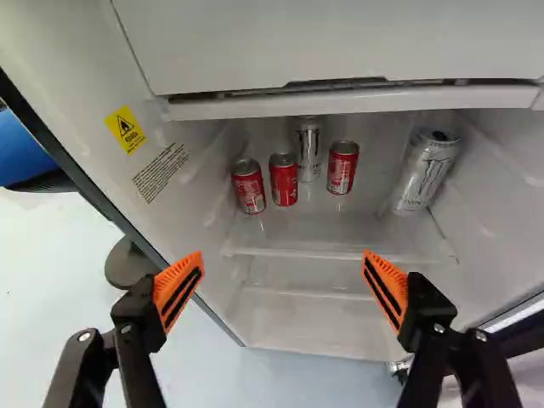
**Which is farther from the spot the photo was taken from, the yellow warning sign or the silver can seen at <310, 153>?**
The silver can

**Depth estimate for the smooth shelf, please. Measure in centimeters. Round it.**
~59cm

**Determine the length of the pale patterned can seen at <425, 172>. Measure in centimeters. Round it.**
~15cm

